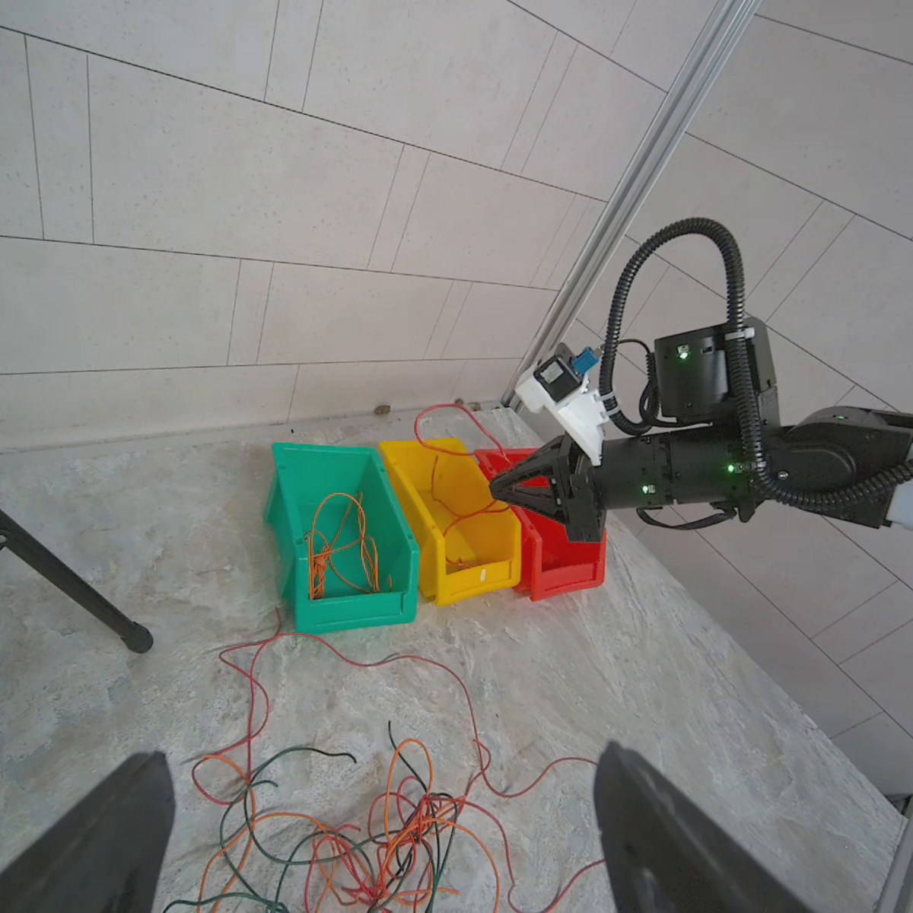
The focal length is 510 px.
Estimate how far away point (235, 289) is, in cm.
54.2
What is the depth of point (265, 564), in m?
0.505
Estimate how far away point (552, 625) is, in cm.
58.2
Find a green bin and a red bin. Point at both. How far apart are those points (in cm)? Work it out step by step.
Green bin: at (313, 470), depth ≈ 55.0 cm
Red bin: at (572, 562), depth ≈ 64.1 cm
Offset in the image plane ≈ 33.0 cm
Depth offset = 64.1 - 55.0 = 9.1 cm
Distance = sqrt(offset in the image plane^2 + depth offset^2) = sqrt(33.0^2 + 9.1^2) = 34.2 cm
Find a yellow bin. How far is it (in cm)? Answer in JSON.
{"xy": [466, 549], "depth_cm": 61.4}
